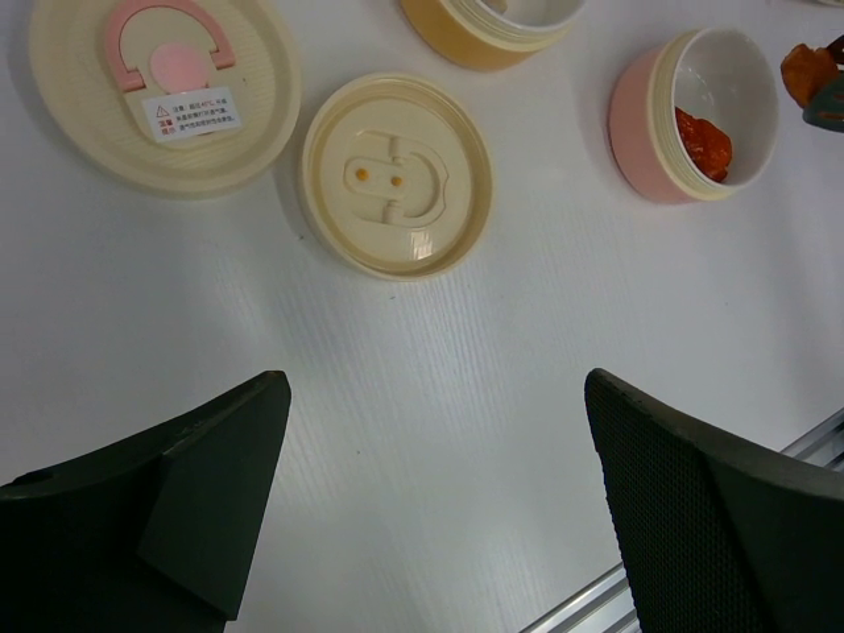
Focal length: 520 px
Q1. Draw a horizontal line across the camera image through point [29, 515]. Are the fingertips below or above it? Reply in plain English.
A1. In the camera image, the fingertips are above point [29, 515].

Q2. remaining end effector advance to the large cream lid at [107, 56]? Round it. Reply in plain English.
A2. The forward offset of the large cream lid at [107, 56] from the gripper's fingertips along the gripper's pointing direction is 15 cm.

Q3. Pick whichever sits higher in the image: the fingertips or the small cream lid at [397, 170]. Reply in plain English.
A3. The small cream lid at [397, 170] is higher in the image.

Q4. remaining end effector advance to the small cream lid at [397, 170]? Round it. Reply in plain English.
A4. The forward offset of the small cream lid at [397, 170] from the gripper's fingertips along the gripper's pointing direction is 18 cm.

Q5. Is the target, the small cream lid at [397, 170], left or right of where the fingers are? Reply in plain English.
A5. Compared with the jaws, the small cream lid at [397, 170] is off to the left.

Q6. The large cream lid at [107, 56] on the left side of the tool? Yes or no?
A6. Yes.

